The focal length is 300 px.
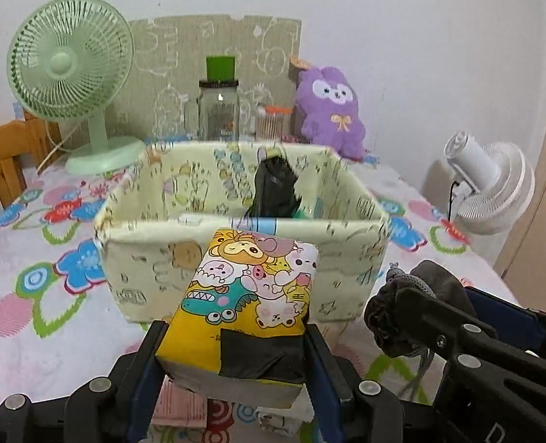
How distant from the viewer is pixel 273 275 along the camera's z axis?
0.402 ft

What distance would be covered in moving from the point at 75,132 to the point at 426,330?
2.413 ft

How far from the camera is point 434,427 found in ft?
0.183

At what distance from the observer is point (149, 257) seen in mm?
171

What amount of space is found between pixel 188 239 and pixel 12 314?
8.29 inches

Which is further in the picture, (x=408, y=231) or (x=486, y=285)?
(x=408, y=231)

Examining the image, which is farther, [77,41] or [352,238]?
[77,41]

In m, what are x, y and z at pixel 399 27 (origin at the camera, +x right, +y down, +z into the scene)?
(0.333, -0.491, 0.592)

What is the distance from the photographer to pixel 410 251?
0.336 meters

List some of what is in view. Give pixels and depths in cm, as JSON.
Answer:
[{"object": "cream cartoon-printed fabric storage box", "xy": [151, 271], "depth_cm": 17.8}]

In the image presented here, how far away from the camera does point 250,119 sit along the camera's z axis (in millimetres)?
661

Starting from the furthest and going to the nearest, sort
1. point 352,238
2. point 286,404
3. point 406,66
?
point 406,66, point 352,238, point 286,404

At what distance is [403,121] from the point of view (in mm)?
736

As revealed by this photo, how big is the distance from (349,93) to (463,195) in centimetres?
41.7

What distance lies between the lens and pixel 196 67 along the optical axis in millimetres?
574

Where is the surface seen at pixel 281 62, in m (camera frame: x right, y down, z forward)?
(0.029, -0.356, 0.605)

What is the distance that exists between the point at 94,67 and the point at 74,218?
0.751 feet

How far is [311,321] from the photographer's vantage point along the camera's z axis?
22.5cm
